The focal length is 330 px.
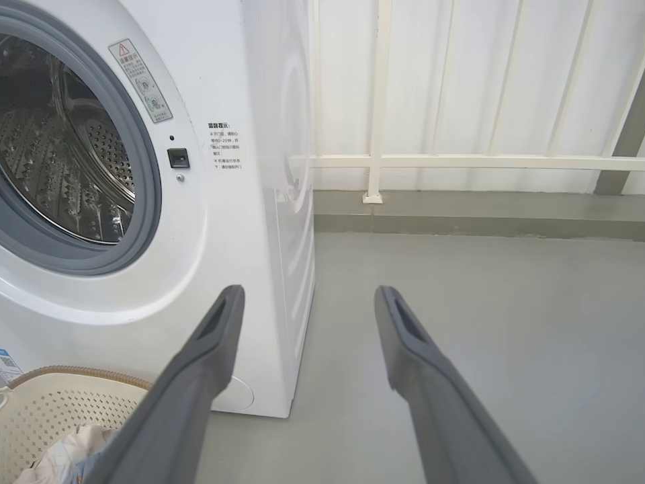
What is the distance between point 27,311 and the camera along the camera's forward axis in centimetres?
47.1

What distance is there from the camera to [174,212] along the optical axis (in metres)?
0.386

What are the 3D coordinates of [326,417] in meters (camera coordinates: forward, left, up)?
(0.571, -0.006, -0.298)

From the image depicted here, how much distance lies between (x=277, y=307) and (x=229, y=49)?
0.296 metres

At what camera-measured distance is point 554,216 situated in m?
1.095

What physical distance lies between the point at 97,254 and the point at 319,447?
1.449 ft

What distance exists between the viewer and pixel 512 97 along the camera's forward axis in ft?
3.470

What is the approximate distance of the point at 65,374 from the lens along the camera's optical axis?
495mm

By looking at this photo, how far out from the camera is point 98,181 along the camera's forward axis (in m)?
0.597

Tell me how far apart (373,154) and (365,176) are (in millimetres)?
119

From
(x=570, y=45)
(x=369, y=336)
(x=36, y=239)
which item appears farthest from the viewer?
(x=570, y=45)

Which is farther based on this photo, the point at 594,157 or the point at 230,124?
the point at 594,157

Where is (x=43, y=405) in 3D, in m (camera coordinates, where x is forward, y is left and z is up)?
(0.499, 0.451, -0.265)

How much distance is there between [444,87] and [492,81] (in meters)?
0.145

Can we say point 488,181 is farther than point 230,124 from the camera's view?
Yes

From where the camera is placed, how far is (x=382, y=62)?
1015 millimetres

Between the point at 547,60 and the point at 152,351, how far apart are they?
125.0 centimetres

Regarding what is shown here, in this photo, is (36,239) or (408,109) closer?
(36,239)

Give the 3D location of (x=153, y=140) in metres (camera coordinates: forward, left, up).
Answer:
(0.344, 0.180, 0.109)

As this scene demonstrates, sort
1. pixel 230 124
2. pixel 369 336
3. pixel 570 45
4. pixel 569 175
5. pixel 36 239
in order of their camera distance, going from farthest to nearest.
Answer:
pixel 569 175 → pixel 570 45 → pixel 369 336 → pixel 36 239 → pixel 230 124

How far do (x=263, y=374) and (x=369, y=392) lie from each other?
23.0 centimetres

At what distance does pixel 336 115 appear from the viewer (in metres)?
1.133

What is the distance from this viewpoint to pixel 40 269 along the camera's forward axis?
0.455 meters
